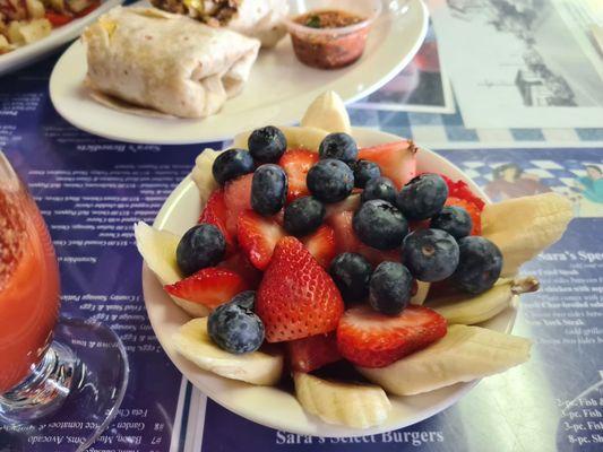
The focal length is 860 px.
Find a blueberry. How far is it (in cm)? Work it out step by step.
Location: (477, 264)
Opposite edges: (473, 293), (481, 237)
Apparent span = sqrt((481 - 473)^2 + (293 - 237)^2) = 57 px
Real span ≈ 2.1 cm
Distance = focal length * real span / apparent span = 860 * 2.1 / 57 = 31.7 cm
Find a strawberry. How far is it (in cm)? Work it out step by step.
Location: (387, 335)
Opposite edges: (337, 341), (445, 326)
Apparent span = sqrt((445 - 337)^2 + (341 - 326)^2) = 109 px
Real span ≈ 3.9 cm
Distance = focal length * real span / apparent span = 860 * 3.9 / 109 = 30.8 cm
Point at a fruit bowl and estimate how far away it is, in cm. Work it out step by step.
Location: (275, 396)
Opposite edges: (146, 304), (506, 331)
Apparent span = sqrt((506 - 146)^2 + (331 - 304)^2) = 361 px
Real span ≈ 13.1 cm
Distance = focal length * real span / apparent span = 860 * 13.1 / 361 = 31.2 cm
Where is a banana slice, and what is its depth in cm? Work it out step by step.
Location: (453, 361)
Opposite edges: (369, 379), (530, 342)
Apparent span = sqrt((530 - 369)^2 + (379 - 342)^2) = 165 px
Real span ≈ 5.8 cm
Distance = focal length * real span / apparent span = 860 * 5.8 / 165 = 30.2 cm
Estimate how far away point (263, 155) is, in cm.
37.5
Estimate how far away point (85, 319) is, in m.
0.400
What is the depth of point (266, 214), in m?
0.353
